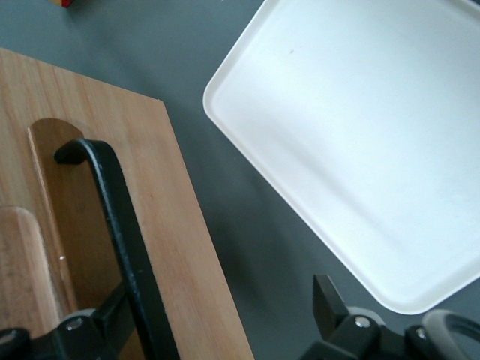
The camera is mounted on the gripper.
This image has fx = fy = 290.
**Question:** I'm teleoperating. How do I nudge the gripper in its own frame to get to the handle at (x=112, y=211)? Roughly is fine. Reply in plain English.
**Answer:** Roughly 48 mm left, 43 mm up and 23 mm back.

